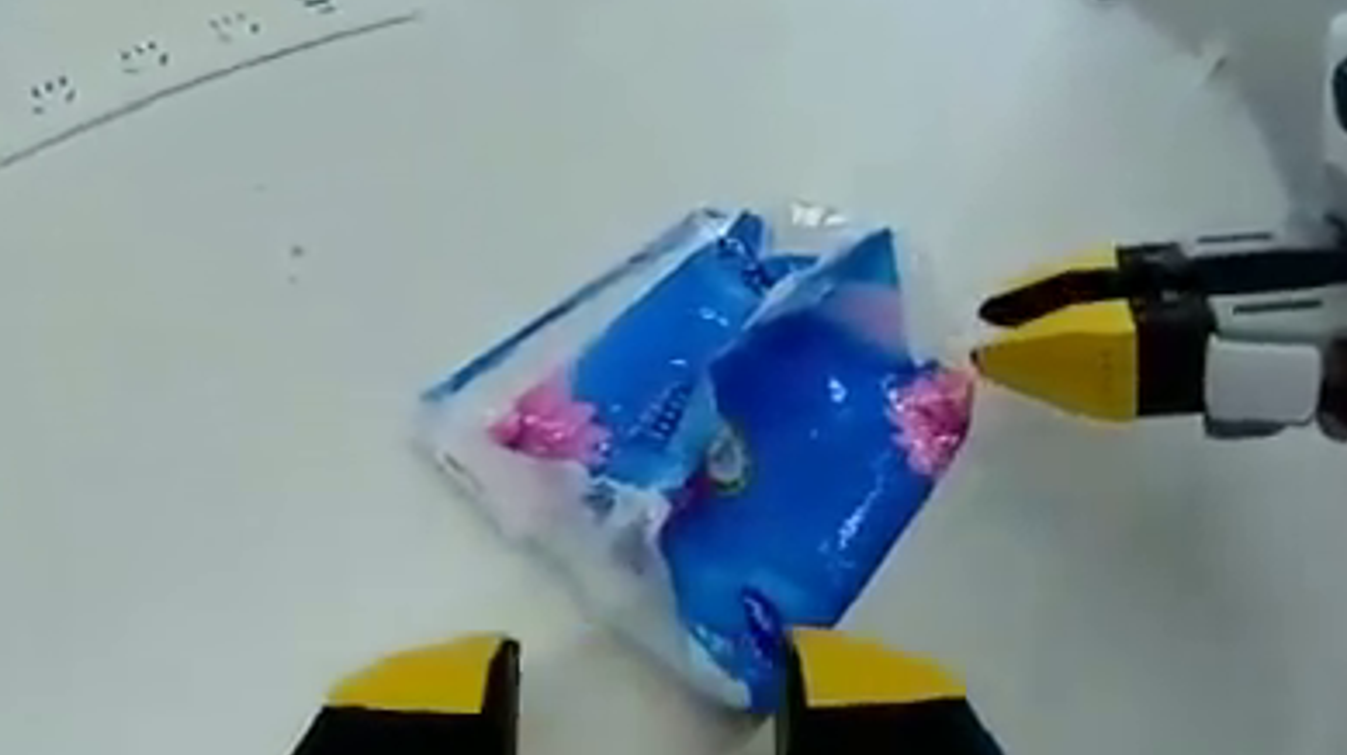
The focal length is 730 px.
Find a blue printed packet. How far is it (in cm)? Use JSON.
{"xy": [663, 455], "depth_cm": 13.9}
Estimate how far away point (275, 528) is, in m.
0.140
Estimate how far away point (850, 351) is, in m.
0.210
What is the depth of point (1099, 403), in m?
0.165
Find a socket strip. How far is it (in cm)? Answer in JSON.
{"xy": [109, 81], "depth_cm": 21.5}
